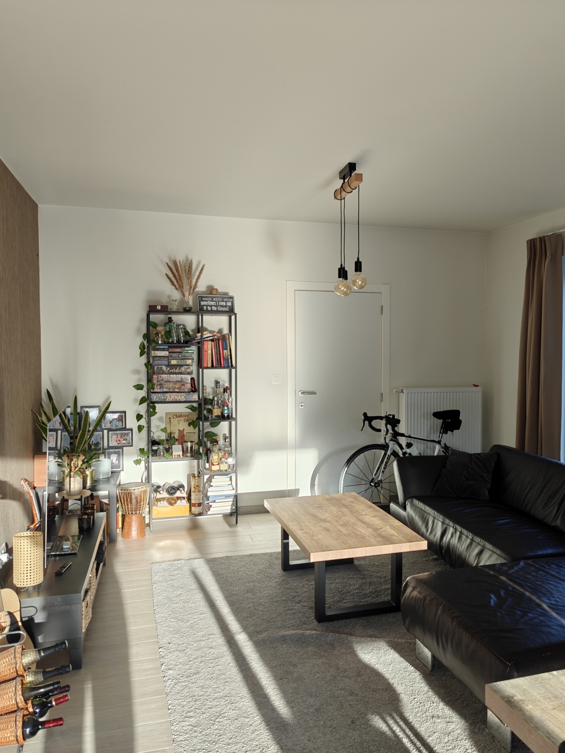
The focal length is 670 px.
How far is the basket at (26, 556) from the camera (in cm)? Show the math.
Edges: (27, 531), (27, 587)
True size ≈ 26.5 cm
Apparent size = 587 − 531 = 56 px
Distance from the camera = focal length × true size / apparent size = 670 × 26.5 / 56 = 317.1 cm
